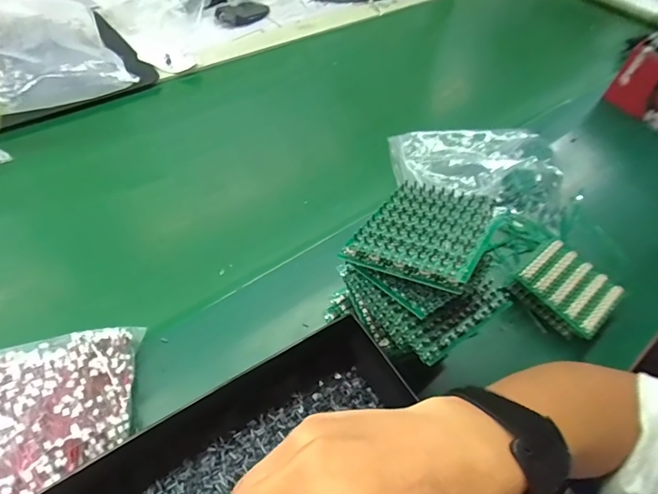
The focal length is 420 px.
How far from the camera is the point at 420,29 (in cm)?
98.6

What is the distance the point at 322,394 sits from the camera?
325mm

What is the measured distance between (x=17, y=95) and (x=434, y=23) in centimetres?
86.2

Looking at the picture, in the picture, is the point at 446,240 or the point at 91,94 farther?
the point at 91,94

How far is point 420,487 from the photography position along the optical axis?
0.16 m

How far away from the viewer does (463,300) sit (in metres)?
0.31

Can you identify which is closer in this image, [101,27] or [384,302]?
[384,302]

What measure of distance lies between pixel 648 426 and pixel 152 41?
82.5 cm

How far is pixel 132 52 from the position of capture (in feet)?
2.27

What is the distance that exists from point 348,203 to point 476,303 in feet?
1.76

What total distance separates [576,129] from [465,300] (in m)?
0.65

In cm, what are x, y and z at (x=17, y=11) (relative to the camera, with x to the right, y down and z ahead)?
(-44.1, -33.4, 59.4)

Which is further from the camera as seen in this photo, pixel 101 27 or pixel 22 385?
pixel 101 27

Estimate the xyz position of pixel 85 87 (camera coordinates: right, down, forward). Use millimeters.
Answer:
(-291, -190, 500)

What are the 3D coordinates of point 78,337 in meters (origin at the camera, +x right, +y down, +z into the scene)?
(-0.199, 0.072, 0.334)

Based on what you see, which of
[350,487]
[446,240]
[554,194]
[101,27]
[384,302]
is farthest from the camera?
[101,27]

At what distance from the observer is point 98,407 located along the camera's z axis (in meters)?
0.31

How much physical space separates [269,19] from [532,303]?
699 millimetres

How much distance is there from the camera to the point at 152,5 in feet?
2.38

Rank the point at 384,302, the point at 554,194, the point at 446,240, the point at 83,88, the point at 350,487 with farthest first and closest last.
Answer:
the point at 554,194, the point at 83,88, the point at 384,302, the point at 446,240, the point at 350,487

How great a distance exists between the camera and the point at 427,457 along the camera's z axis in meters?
0.18

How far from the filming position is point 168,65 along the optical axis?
0.67 m

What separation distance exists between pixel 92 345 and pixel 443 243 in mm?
281
